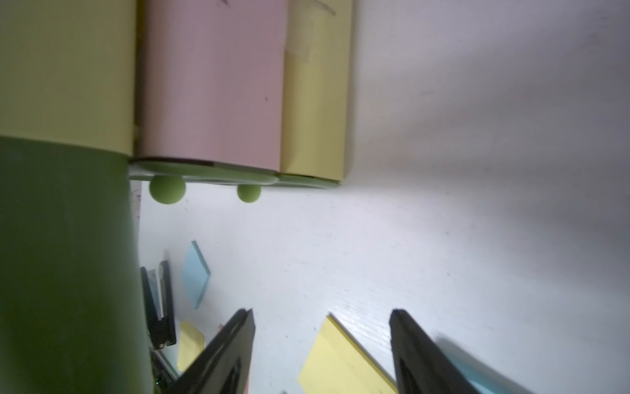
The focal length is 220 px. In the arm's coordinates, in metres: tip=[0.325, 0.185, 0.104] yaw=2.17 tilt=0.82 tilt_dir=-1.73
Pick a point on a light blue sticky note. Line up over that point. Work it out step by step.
Light blue sticky note: pixel (195, 275)
Spot straight below the gripper: (395, 272)
Offset right in the image ≈ -0.338 m
Offset up in the image ≈ -0.060 m
Image right, in the arm's axes = (cos(yaw), sin(yaw)) = (cos(2.17), sin(2.17)) = (-0.564, 0.826)
Image up, in the arm's axes = (-sin(yaw), cos(yaw)) = (-0.826, -0.564)
Move = offset right · image right + offset up · image up = -0.338 · (-0.564, 0.826) + (-0.060) · (-0.826, -0.564) = (0.240, -0.245) m
New position = tip + move = (0.325, 0.185) + (0.240, -0.245) = (0.565, -0.060) m
Distance to move = √(0.240² + (-0.245)²) = 0.343 m
Lined up before the move (within 0.02 m)? 0.343 ≥ 0.02, so no
